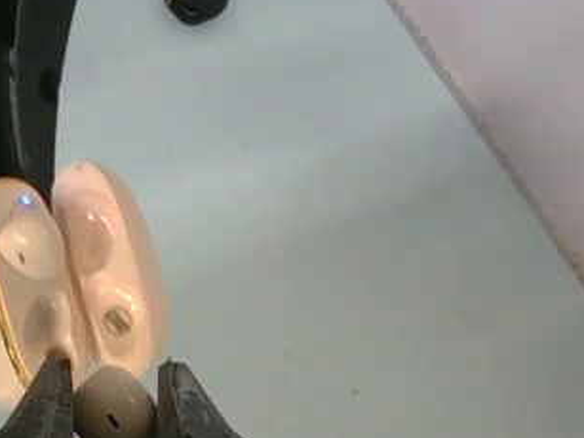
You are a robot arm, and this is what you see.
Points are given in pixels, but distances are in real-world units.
point (272, 330) distance from point (368, 235)	5.0 inches
3D distance between point (107, 6) and point (573, 119)	15.7 inches
camera range to point (214, 200)	25.4 inches
point (573, 119) distance from viewpoint	29.2 inches
depth of point (38, 206)	7.2 inches
